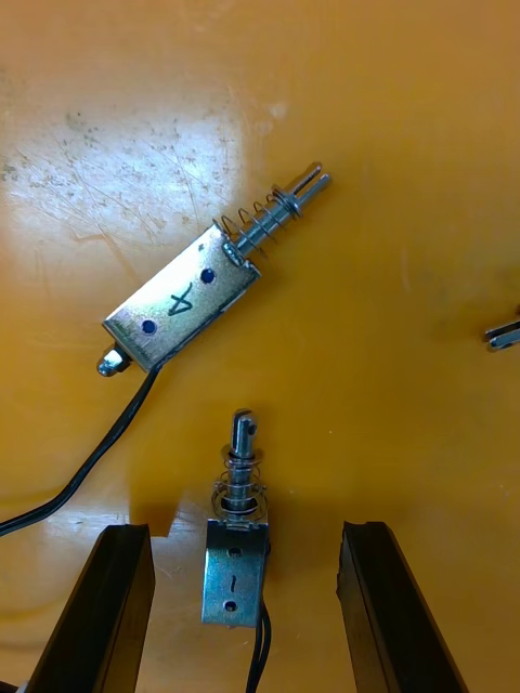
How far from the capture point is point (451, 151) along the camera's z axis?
88 millimetres

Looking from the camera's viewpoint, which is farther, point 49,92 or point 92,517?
point 92,517

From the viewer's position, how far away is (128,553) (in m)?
0.090

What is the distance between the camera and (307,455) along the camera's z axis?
105 millimetres

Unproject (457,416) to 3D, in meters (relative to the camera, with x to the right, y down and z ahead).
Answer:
(0.050, 0.019, 0.101)

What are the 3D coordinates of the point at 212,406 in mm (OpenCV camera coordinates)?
(-9, 17, 102)

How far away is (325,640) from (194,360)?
0.088 m

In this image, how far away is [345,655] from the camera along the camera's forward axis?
11.8 centimetres

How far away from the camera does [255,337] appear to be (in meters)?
0.098

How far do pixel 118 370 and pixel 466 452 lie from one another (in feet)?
0.277

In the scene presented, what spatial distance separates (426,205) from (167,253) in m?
0.057

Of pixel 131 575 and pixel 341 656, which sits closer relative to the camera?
pixel 131 575

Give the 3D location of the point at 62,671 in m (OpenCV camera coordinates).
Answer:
(-0.030, 0.053, 0.067)

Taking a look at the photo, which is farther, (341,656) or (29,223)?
(341,656)

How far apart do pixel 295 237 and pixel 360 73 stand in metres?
0.035

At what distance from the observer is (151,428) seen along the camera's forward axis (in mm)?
104

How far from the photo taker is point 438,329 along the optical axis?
97 mm

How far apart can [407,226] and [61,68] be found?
80 mm

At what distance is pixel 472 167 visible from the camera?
0.291 feet

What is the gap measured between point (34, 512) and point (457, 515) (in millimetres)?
109

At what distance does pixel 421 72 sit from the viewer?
8.5cm
